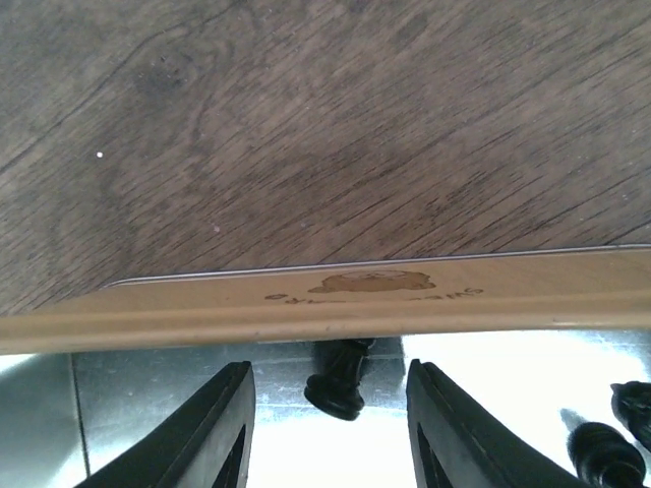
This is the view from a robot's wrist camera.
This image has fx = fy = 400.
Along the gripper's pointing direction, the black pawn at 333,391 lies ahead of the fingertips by 5 mm.
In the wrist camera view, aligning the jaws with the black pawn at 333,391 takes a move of 1 mm to the right and 7 mm down.
